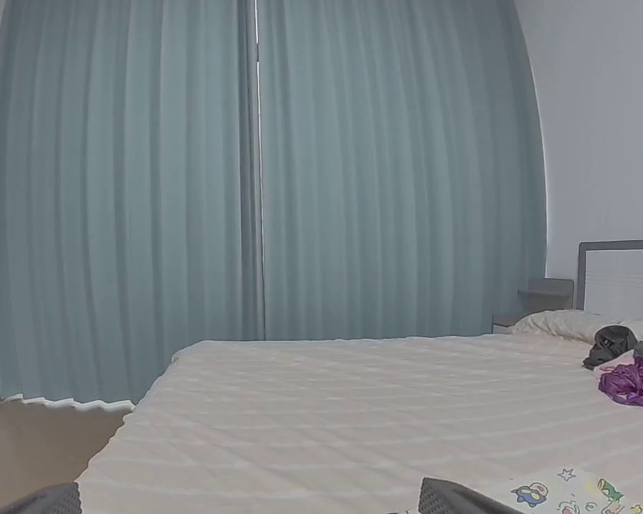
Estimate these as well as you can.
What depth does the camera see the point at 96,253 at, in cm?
164.6 cm
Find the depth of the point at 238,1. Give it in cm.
183.4 cm
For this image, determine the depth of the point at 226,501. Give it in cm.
39.9 cm
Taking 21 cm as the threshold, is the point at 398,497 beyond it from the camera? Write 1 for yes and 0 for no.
1
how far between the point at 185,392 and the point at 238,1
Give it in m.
2.071 m
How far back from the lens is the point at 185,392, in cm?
83.0 cm
